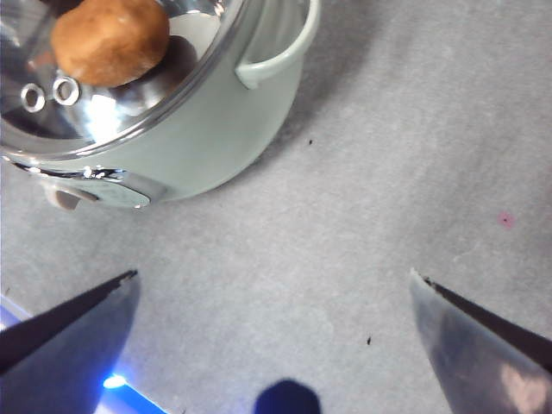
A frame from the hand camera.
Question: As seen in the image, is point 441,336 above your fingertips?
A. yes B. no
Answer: B

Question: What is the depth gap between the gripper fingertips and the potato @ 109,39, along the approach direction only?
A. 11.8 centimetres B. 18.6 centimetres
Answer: B

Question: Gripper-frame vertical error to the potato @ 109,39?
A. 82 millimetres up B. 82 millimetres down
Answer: A

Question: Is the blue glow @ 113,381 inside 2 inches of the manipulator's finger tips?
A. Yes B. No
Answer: B

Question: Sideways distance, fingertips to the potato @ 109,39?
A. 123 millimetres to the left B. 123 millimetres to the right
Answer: A

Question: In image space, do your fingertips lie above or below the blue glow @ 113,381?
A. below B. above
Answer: B

